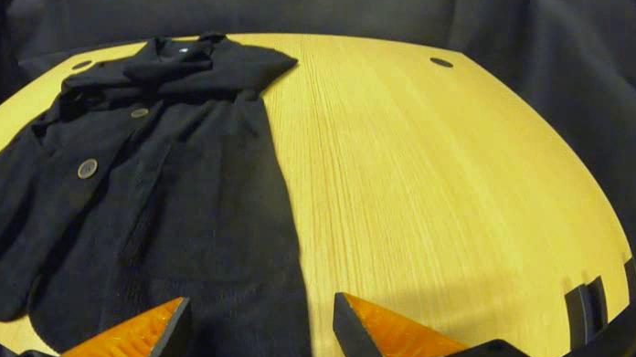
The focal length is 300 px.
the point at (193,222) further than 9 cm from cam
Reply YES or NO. YES
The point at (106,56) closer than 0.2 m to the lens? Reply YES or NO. NO
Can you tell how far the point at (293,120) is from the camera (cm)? Approximately 33.6 cm
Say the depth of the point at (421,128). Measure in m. Approximately 0.350 m
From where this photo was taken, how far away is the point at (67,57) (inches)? Approximately 29.0 in
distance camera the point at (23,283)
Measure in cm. Approximately 12.5 cm
